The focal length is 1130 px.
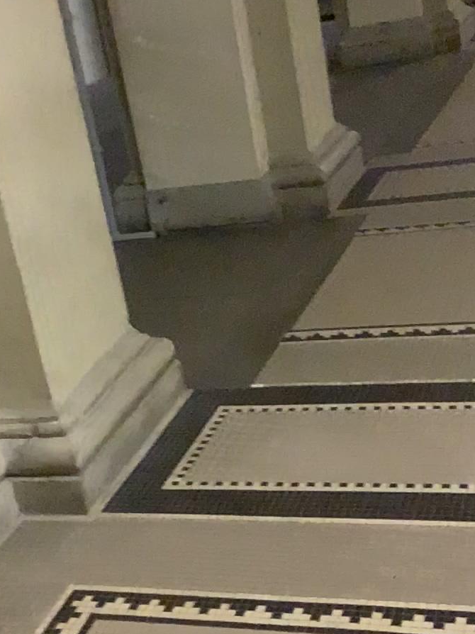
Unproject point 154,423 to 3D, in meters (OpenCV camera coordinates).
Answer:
(-0.24, 0.30, 3.19)

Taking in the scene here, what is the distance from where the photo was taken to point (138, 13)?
16.3ft

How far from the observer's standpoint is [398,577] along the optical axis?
236 centimetres

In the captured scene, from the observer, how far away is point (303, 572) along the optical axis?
2.44 metres

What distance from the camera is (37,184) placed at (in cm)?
286

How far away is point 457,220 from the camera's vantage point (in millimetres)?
4688

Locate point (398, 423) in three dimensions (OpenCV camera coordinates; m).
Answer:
(0.43, 0.28, 3.02)

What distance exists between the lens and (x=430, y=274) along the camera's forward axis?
13.5ft

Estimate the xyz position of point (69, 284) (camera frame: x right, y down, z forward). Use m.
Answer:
(-0.45, -0.09, 3.02)

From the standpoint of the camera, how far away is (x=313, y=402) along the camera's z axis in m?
3.24

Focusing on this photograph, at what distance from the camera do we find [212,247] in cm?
498

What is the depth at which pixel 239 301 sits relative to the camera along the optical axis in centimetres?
423
